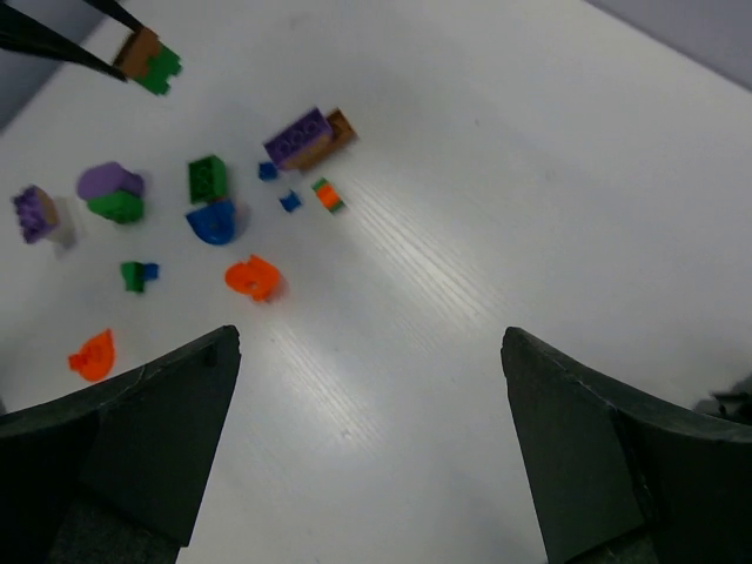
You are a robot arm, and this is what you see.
Q1. What is the separation between the fingertips and the green brick at (207, 175), in centimeters? Answer in a sentence.
A1. That's about 37.2 centimeters.

Q2. Am I, at my fingertips, closer than 60 centimeters to the brown lego at (142, 46)?
A2. Yes.

Q3. Tell me the sideways distance I'd have to cover to line up with the purple brick at (106, 179). Use centimeters. Tell me briefly.
A3. Just about 28.7 centimeters left.

Q4. how much further forward from fingertips to the purple brick at (106, 179)
Use centimeters. Answer in a sentence.
A4. The purple brick at (106, 179) is 30.1 centimeters ahead.

